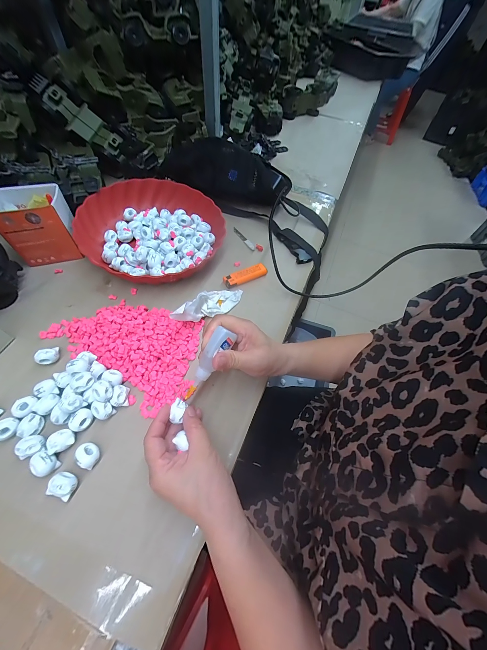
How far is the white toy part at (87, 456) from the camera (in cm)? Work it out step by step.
Endpoints: (88, 442), (88, 470)
Physical size ≈ 3.1 cm
Size in pixels = 470 - 442 = 28 px
Focal length ≈ 250 px
Depth = focal length · physical size / size in pixels = 250 · 3.1 / 28 = 27.7 cm
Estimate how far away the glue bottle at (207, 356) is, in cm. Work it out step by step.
Endpoints: (228, 329), (185, 401)
Physical size ≈ 9.5 cm
Size in pixels = √((228 - 185)² + (401 - 329)²) = 84 px
Depth = focal length · physical size / size in pixels = 250 · 9.5 / 84 = 28.3 cm
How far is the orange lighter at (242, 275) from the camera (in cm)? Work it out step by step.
Endpoints: (224, 283), (266, 268)
Physical size ≈ 8.0 cm
Size in pixels = √((266 - 224)² + (283 - 268)²) = 45 px
Depth = focal length · physical size / size in pixels = 250 · 8.0 / 45 = 44.4 cm
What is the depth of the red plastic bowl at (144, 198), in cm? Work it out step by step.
Endpoints: (72, 231), (226, 231)
Physical size ≈ 28.5 cm
Size in pixels = 226 - 72 = 154 px
Depth = focal length · physical size / size in pixels = 250 · 28.5 / 154 = 46.3 cm
